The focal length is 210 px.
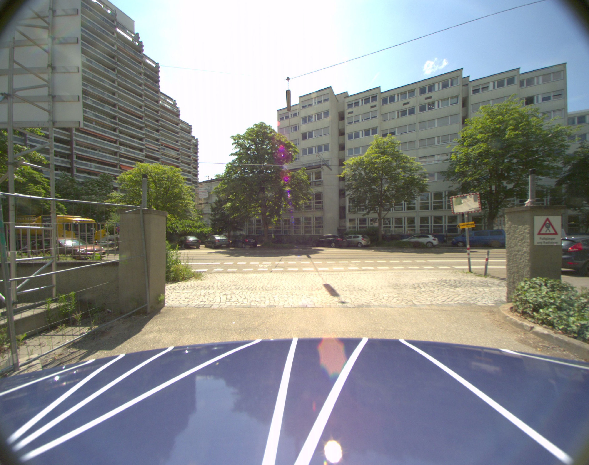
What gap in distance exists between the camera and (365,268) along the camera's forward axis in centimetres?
1014

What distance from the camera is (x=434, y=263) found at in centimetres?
1135

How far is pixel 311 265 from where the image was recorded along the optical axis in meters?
11.2

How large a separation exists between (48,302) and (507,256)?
883 centimetres

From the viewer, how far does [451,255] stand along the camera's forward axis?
49.2 feet

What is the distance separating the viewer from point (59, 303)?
384 cm

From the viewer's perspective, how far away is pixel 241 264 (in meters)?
11.8

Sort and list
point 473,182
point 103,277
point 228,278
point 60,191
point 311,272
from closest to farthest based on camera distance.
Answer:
point 103,277, point 228,278, point 311,272, point 473,182, point 60,191

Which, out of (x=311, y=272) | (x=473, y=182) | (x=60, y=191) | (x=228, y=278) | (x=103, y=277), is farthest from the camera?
(x=60, y=191)

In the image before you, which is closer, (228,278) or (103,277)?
(103,277)

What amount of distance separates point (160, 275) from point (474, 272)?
11802 mm

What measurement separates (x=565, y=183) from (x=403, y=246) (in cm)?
2599

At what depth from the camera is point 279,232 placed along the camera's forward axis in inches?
1295

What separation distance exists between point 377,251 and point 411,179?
9.50m

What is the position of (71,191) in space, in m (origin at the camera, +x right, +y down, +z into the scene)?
(-37.73, -7.28, 34.78)

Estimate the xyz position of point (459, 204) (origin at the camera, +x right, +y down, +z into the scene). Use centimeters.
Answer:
(639, -118, 807)

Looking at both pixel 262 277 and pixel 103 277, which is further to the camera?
pixel 262 277

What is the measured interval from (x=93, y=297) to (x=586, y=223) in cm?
5206

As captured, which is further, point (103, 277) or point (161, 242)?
point (161, 242)

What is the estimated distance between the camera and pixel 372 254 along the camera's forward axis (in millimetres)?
15972

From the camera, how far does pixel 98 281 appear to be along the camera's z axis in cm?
381

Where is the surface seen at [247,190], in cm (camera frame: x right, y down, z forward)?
(-519, -475, 2220)

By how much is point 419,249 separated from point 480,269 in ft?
37.9
